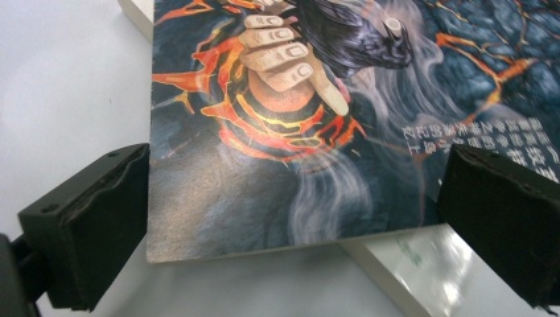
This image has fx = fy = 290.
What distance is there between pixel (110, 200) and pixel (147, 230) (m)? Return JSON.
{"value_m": 0.019}
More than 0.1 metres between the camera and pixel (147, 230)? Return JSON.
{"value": false}
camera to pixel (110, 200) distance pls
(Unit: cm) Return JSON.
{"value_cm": 6.6}
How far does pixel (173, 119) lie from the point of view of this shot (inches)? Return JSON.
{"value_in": 3.4}
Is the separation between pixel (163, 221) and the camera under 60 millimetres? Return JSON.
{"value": false}
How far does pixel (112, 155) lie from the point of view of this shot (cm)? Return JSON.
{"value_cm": 7.9}
